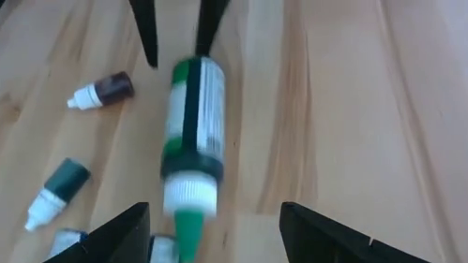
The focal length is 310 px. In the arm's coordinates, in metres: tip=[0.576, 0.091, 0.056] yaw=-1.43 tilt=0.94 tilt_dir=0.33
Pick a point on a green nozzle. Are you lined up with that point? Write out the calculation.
Green nozzle: at (188, 218)
Going straight down, the gripper lands at: (241, 260)
Error right in the image: about -0.019 m
Error up in the image: about 0.012 m
Image right, in the arm's axes = (cos(yaw), sin(yaw)) = (cos(-1.43), sin(-1.43)) = (0.140, -0.990)
Image up, in the arm's axes = (-sin(yaw), cos(yaw)) = (0.990, 0.140)
Move = error right * image right + error up * image up = -0.019 * (0.140, -0.990) + 0.012 * (0.990, 0.140) = (0.009, 0.020) m
New position = tip + move = (0.576, 0.091) + (0.009, 0.020) = (0.585, 0.111) m
Distance to move = sqrt(0.009^2 + 0.020^2) = 0.022 m
Lined up (within 0.02 m)? 0.022 >= 0.02, so no
